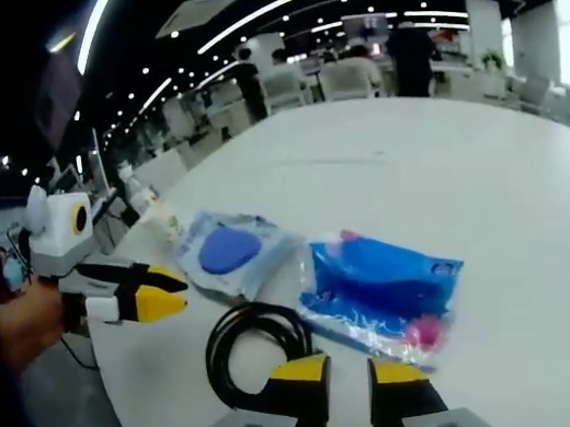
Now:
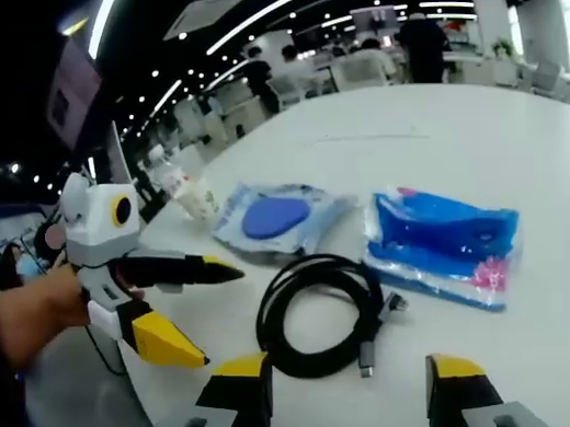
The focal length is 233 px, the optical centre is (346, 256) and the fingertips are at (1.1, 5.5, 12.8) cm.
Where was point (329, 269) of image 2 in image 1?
[265, 317]
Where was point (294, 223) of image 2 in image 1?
[244, 260]
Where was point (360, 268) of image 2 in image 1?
[293, 318]
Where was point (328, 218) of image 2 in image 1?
[274, 258]
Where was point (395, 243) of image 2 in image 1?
[329, 294]
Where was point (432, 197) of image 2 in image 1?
[374, 243]
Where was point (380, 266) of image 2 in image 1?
[312, 318]
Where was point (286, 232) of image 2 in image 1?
[236, 270]
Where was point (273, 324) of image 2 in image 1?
[219, 364]
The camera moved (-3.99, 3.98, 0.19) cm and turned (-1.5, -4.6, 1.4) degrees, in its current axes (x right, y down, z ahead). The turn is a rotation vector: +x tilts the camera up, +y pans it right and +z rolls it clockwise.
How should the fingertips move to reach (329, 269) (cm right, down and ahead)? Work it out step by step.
Match in image 1: (265, 317)
Lens distortion: too large to triangulate
Depth: about 20.3 cm
Right of the camera = (x - centre x) * depth / focal length = (329 - 346) * 20.3 / 233 = -1.5 cm
Down from the camera = (y - centre y) * depth / focal length = (269 - 256) * 20.3 / 233 = 1.1 cm
From the fingertips = (right, down, depth) - fingertips = (-1.5, 1.1, 20.3) - (1.1, 5.5, 12.8) = (-2.6, -4.4, 7.5) cm
Is that point where the fingertips would close? no
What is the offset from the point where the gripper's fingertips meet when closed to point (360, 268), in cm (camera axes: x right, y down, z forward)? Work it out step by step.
Match in image 1: (293, 318)
Lens distortion: small
Corrected for the turn = (293, 318) rotated by (1.5, 4.6, -1.4) degrees = (314, 312)
Shift in x = 314 - 360 = -46 px
Pixels from centre = 314 - 346 = -32 px
Depth = (focal length * move right - pixels from centre * move ahead) / shift = (233 * (-3.99) - (-32) * 0.19) / (-46) = (-929.67 - (-6.08)) / (-46) = -923.59 / (-46) = 20.1 cm
Right of the camera = (x - centre x) * depth / focal length = (360 - 346) * 20.1 / 233 = 1.2 cm
Down from the camera = (y - centre y) * depth / focal length = (268 - 256) * 20.1 / 233 = 1.0 cm
From the fingertips = (right, down, depth) - fingertips = (1.2, 1.0, 20.1) - (1.1, 5.5, 12.8) = (0.1, -4.5, 7.3) cm
Is that point where the fingertips would close? no
